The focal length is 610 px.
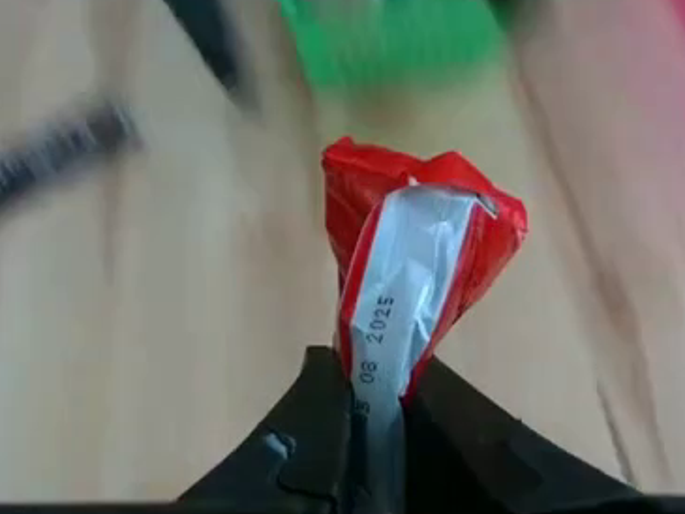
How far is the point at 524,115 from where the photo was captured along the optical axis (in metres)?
0.268

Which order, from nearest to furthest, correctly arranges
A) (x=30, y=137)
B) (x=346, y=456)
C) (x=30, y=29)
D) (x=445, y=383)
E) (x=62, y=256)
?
1. (x=346, y=456)
2. (x=445, y=383)
3. (x=62, y=256)
4. (x=30, y=137)
5. (x=30, y=29)

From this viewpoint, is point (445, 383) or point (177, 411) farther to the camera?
point (177, 411)

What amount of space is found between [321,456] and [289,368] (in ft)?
0.488

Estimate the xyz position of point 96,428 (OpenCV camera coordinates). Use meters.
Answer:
(-0.083, 0.058, 0.201)

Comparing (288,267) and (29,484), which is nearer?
(29,484)

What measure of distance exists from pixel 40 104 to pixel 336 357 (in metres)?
0.231

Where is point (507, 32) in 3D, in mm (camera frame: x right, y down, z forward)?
(77, -105, 291)

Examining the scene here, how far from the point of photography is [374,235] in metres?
0.084

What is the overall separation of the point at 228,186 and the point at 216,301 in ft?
0.166

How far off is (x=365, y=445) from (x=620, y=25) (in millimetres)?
283

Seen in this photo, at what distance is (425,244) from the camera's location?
0.275ft

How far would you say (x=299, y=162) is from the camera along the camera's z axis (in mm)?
254

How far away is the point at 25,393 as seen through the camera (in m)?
0.206

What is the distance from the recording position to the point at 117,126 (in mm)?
261

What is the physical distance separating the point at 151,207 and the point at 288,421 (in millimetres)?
186

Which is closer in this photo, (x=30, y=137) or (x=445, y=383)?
(x=445, y=383)

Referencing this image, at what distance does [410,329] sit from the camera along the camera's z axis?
0.084 m

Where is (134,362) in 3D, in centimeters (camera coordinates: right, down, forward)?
(-7.4, 3.7, 21.2)

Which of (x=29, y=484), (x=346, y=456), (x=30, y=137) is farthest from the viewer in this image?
(x=30, y=137)

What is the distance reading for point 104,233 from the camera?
0.776ft

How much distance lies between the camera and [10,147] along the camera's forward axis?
10.03 inches

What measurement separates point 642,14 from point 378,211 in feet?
0.915
